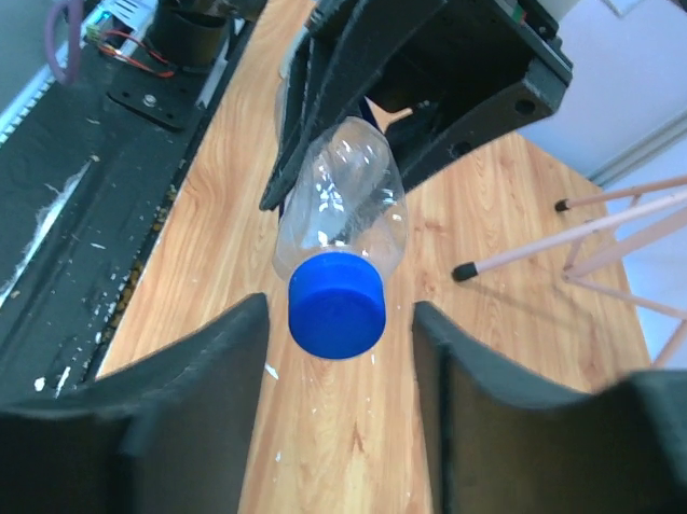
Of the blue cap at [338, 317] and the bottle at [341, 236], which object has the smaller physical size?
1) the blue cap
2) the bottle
1

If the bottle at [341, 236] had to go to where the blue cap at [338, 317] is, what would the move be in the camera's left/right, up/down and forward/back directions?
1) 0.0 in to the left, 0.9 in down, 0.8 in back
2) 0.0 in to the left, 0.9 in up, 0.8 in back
1

